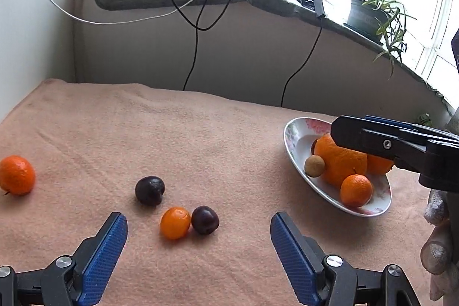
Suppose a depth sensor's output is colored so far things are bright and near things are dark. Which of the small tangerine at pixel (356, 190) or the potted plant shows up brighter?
The potted plant.
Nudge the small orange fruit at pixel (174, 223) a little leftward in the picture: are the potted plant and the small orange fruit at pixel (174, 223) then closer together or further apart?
Further apart.
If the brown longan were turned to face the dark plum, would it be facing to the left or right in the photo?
Left.
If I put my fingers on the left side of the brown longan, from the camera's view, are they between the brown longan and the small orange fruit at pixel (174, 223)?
Yes.
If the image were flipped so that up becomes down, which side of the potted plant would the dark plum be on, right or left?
Left.
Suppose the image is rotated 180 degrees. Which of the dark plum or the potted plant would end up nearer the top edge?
The dark plum.
